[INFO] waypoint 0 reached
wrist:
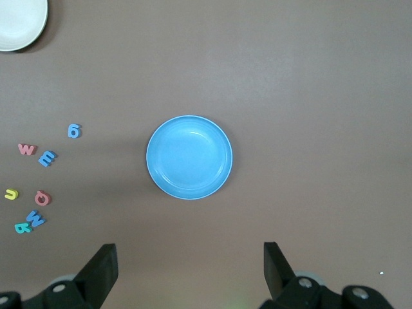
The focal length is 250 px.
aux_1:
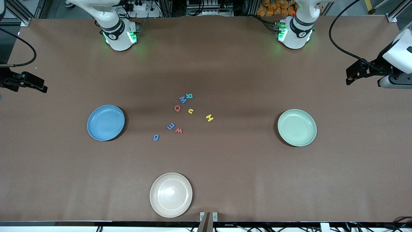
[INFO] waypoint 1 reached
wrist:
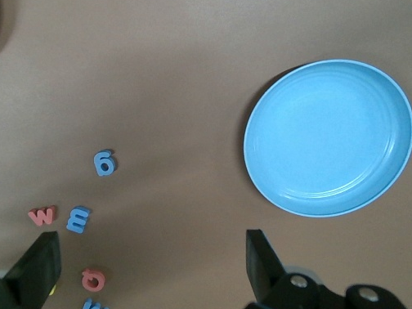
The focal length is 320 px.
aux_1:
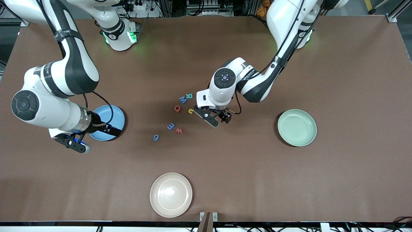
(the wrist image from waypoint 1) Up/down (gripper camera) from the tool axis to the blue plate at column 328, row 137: Up
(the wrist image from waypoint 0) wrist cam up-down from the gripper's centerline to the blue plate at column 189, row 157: Up: 0.2 inches
